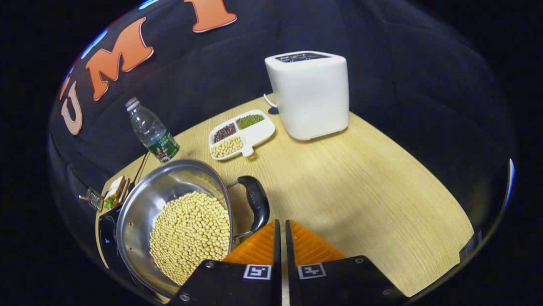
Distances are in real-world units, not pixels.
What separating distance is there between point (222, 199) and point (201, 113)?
457 mm

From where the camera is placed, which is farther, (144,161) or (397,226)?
(144,161)

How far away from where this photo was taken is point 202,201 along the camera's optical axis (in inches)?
8.84

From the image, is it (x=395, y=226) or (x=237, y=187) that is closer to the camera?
(x=395, y=226)

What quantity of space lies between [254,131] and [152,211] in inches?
11.21

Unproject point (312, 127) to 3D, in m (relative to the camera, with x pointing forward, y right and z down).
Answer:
(0.244, 0.065, -0.047)

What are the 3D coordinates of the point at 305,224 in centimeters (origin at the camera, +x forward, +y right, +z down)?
(16.8, 4.0, 9.8)

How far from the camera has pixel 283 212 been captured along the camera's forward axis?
0.189 meters

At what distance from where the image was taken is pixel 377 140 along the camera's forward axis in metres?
0.232

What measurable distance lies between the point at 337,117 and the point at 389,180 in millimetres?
138

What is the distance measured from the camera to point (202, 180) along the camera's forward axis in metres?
0.229

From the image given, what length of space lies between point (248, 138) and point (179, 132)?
416 millimetres

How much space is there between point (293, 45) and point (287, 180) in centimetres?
55.7

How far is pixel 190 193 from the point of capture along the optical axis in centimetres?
24.3

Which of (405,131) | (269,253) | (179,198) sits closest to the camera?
(269,253)

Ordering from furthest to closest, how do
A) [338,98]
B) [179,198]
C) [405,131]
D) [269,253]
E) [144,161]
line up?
[405,131]
[144,161]
[179,198]
[338,98]
[269,253]

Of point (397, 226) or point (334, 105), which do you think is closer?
point (397, 226)

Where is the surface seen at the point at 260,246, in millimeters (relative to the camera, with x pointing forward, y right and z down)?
(94, -9, 76)

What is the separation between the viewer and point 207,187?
9.14 inches

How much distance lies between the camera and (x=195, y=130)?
0.455m

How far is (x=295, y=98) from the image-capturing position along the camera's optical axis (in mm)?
210

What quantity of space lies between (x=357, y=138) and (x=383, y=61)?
508 mm

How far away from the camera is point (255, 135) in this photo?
0.310 metres
